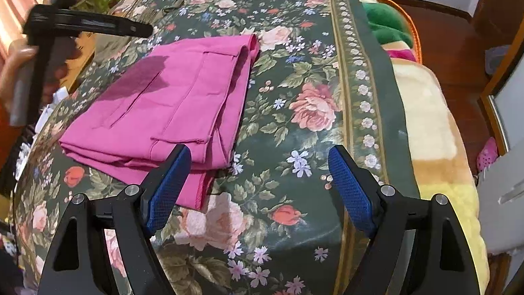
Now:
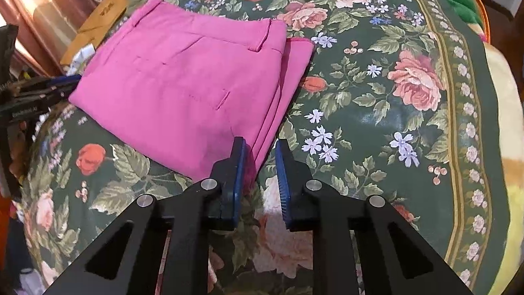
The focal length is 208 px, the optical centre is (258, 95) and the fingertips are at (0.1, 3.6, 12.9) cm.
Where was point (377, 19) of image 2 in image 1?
[292, 58]
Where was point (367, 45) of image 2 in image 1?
[277, 83]
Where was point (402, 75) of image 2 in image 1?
[301, 104]
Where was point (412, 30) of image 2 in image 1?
[319, 62]
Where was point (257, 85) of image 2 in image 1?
[188, 119]
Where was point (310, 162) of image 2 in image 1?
[221, 175]
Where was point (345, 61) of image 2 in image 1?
[258, 99]
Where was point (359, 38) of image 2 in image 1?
[272, 77]
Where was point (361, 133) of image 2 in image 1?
[263, 153]
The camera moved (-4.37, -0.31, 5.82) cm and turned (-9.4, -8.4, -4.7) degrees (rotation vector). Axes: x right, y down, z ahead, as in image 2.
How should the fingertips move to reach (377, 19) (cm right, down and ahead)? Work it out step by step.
In image 1: (292, 58)
Lens distortion: too large to triangulate
Estimated depth ≈ 19.4 cm
Right of the camera ≈ 13.4 cm
Down from the camera ≈ -8.5 cm
Offset = (right, down, depth) - fingertips = (13.4, -8.5, 19.4) - (0.1, 3.6, 12.9) = (13.3, -12.1, 6.5) cm
Is that point where the fingertips would close? no
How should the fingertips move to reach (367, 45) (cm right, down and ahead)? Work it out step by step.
In image 1: (277, 83)
Lens distortion: too large to triangulate
Estimated depth ≈ 17.7 cm
Right of the camera ≈ 10.5 cm
Down from the camera ≈ -4.9 cm
Offset = (right, down, depth) - fingertips = (10.5, -4.9, 17.7) - (0.1, 3.6, 12.9) = (10.4, -8.5, 4.8) cm
Is that point where the fingertips would close? no
